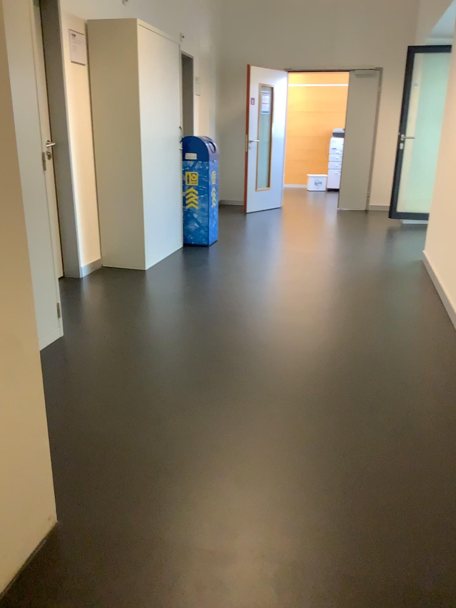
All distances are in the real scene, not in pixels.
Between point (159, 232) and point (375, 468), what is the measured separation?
3.15 meters

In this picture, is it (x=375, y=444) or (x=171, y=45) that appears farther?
(x=171, y=45)

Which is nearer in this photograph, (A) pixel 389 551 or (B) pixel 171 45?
(A) pixel 389 551

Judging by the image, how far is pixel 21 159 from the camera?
3.83 feet

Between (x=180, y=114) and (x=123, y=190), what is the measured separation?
1257mm

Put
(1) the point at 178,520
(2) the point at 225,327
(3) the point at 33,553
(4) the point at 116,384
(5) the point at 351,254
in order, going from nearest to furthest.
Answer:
1. (3) the point at 33,553
2. (1) the point at 178,520
3. (4) the point at 116,384
4. (2) the point at 225,327
5. (5) the point at 351,254

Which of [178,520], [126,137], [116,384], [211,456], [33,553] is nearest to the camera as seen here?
[33,553]

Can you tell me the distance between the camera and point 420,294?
3709 millimetres

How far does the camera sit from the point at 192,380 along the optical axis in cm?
238

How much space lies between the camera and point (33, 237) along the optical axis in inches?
51.6

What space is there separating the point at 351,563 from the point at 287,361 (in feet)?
4.24

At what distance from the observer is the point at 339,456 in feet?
5.99

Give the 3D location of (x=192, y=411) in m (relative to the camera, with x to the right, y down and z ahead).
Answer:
(-0.14, 0.47, 2.11)

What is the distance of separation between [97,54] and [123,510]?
3.48 m

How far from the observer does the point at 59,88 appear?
364 centimetres

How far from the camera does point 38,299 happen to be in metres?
1.95

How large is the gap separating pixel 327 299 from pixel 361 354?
2.97 feet

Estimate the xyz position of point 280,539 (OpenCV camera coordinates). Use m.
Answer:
(0.15, 0.69, 1.45)

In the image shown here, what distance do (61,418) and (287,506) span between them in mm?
977

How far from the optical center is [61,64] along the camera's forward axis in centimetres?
365

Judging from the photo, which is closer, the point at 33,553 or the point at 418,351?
the point at 33,553

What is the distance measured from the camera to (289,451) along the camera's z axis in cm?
185

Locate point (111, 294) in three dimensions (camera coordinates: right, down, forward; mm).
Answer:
(-823, -20, 3600)
